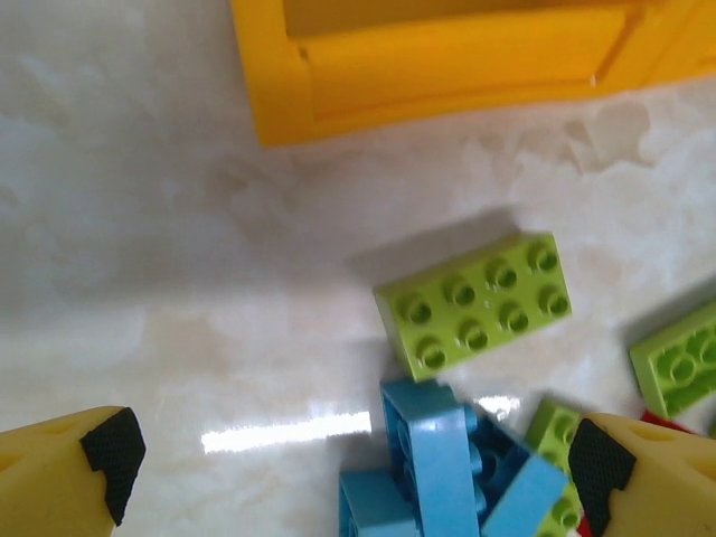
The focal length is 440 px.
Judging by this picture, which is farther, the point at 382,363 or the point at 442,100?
the point at 382,363

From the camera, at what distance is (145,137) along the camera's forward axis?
0.138 metres

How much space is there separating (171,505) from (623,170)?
21.5cm

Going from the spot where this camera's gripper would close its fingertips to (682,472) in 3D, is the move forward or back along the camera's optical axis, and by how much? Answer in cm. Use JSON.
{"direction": "back", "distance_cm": 2.8}

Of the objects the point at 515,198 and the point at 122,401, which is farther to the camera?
the point at 515,198

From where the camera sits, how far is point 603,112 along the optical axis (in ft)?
0.563

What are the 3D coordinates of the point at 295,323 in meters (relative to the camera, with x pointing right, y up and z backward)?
(-0.019, -0.018, -0.156)

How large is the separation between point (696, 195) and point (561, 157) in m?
0.069

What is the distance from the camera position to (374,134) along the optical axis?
0.153 meters

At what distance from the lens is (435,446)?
0.452 ft

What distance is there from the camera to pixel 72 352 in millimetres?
141

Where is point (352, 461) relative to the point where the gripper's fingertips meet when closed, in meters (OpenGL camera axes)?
(0.000, -0.038, -0.073)

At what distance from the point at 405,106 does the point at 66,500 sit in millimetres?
115

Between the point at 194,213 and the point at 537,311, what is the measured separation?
121 millimetres

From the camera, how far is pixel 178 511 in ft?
0.507

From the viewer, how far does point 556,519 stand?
17.5cm

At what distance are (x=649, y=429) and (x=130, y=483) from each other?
0.340 feet

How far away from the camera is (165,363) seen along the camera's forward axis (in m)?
0.147

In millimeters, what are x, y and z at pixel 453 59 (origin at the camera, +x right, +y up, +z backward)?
(27, 56, -115)

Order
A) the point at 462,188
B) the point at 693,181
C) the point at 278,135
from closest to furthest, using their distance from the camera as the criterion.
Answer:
the point at 278,135
the point at 462,188
the point at 693,181

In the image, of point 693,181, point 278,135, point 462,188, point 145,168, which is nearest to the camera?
point 278,135

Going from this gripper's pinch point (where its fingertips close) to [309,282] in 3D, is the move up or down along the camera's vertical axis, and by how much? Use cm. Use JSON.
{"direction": "up", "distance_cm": 3.1}

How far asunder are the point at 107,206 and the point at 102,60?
0.144 feet

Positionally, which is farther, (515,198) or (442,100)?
(515,198)

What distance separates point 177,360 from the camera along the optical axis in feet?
0.487

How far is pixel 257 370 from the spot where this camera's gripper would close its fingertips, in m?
0.069

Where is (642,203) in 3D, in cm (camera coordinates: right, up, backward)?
(12.1, 2.9, -18.1)
